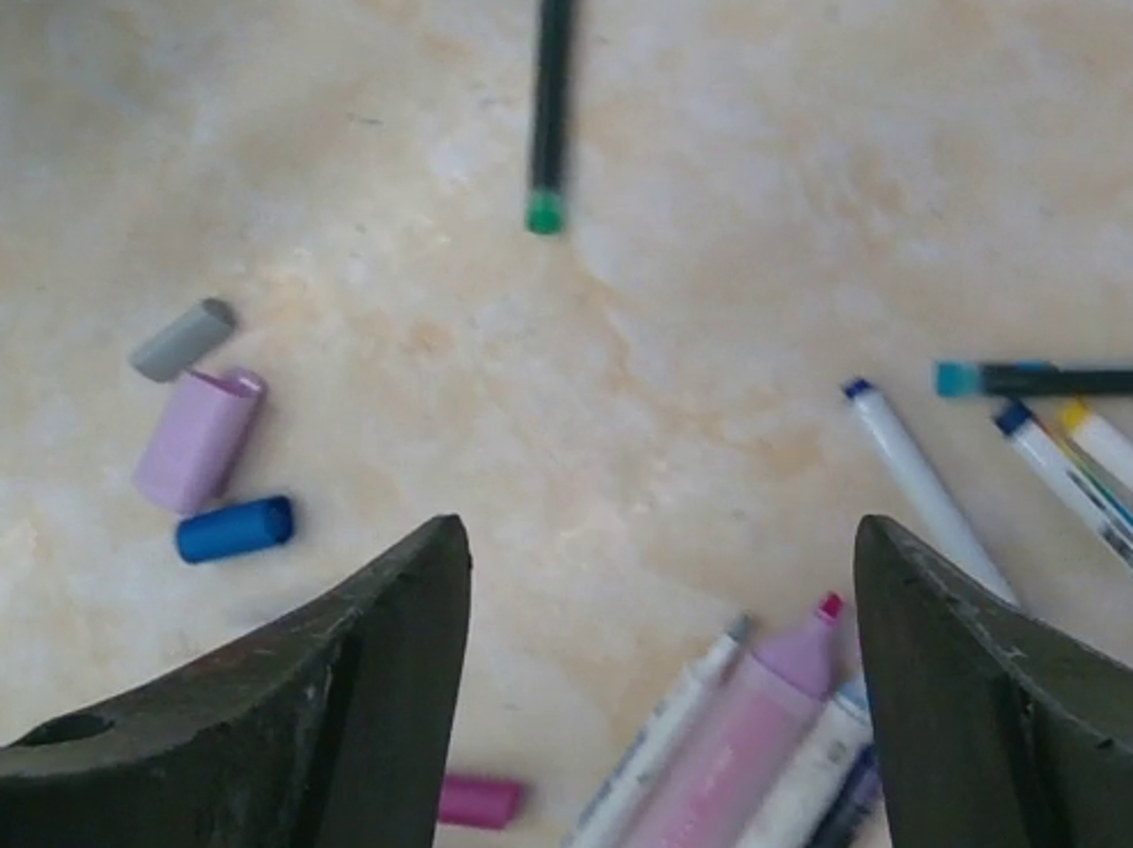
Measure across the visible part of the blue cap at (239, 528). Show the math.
Actual size: about 3.6 cm
Edge pixels: (174, 542), (296, 516)
Size in the image = sqrt((296 - 174)^2 + (542 - 516)^2) = 125 px
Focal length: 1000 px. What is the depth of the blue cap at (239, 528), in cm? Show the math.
Depth = focal length * actual size / size in the image = 1000 * 3.6 / 125 = 28.8 cm
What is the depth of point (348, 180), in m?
0.307
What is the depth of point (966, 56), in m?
0.275
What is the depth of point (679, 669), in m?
0.274
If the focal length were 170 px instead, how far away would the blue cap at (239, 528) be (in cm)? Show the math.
Depth = focal length * actual size / size in the image = 170 * 3.6 / 125 = 4.9 cm
